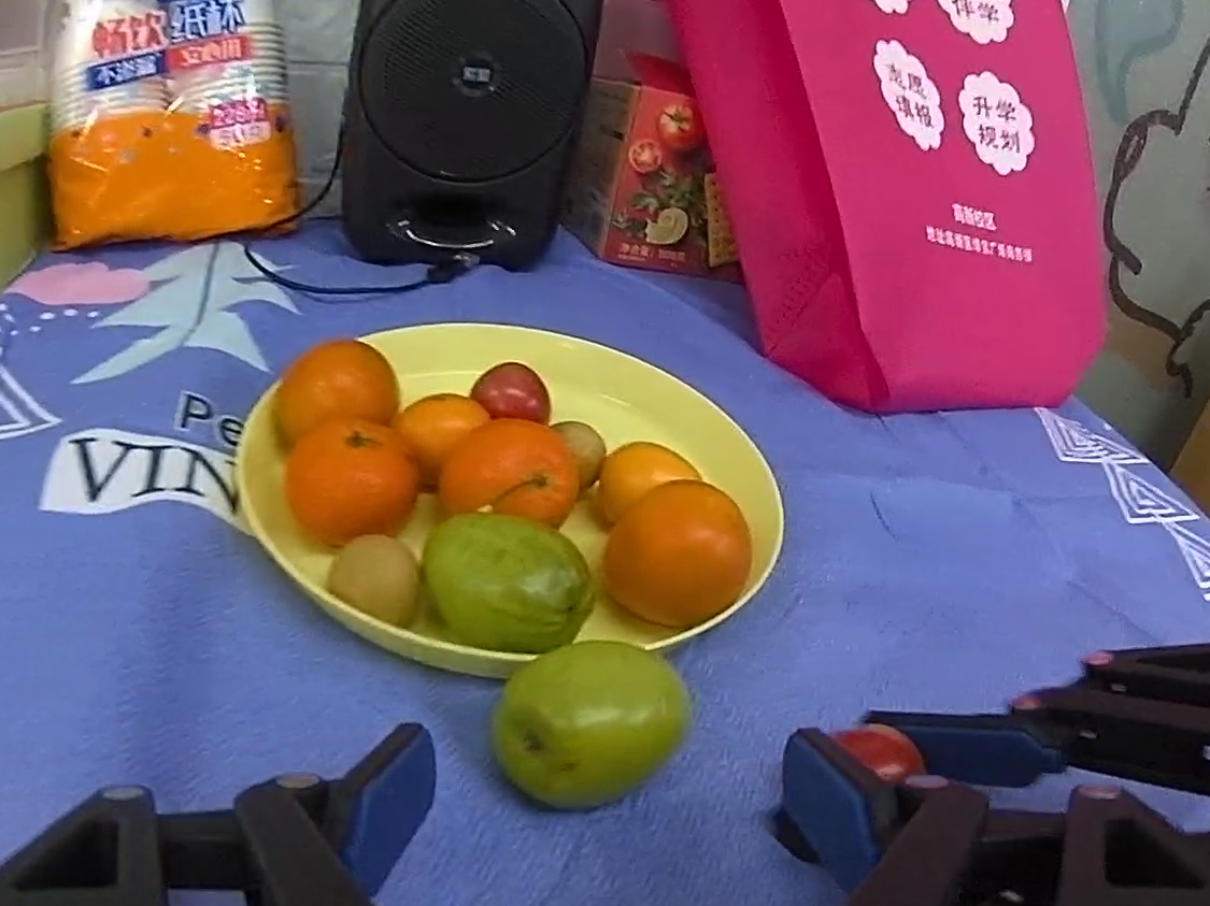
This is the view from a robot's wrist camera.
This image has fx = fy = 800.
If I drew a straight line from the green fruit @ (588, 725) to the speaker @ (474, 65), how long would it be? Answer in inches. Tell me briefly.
Between the green fruit @ (588, 725) and the speaker @ (474, 65), the distance is 13.3 inches.
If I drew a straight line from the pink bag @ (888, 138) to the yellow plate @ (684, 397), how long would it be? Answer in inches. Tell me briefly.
Between the pink bag @ (888, 138) and the yellow plate @ (684, 397), the distance is 8.2 inches.
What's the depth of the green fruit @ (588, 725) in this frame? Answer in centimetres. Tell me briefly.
The depth of the green fruit @ (588, 725) is 16.7 centimetres.
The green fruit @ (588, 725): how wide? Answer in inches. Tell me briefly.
Measured across, the green fruit @ (588, 725) comes to 1.8 inches.
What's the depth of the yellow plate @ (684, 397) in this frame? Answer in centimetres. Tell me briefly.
The depth of the yellow plate @ (684, 397) is 31.7 centimetres.
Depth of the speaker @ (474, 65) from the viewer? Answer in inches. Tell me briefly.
The distance between the lens and the speaker @ (474, 65) is 13.6 inches.
